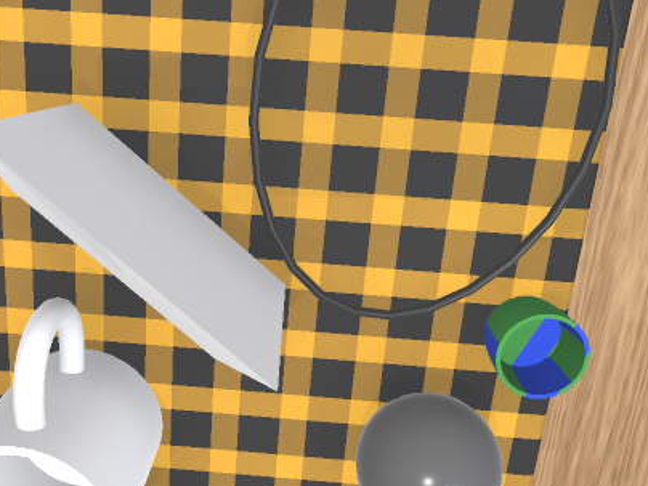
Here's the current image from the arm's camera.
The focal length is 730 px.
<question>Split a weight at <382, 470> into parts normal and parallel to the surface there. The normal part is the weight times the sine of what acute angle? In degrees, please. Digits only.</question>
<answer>40</answer>
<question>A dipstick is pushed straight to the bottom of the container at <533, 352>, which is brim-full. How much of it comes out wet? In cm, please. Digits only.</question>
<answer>2.4</answer>
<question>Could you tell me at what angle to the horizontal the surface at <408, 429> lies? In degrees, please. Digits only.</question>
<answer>63</answer>
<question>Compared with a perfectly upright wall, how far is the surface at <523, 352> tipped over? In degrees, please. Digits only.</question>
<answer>90</answer>
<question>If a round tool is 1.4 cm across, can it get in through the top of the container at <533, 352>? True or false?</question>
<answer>True</answer>
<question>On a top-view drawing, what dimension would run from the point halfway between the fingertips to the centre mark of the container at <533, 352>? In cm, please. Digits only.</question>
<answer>11.2</answer>
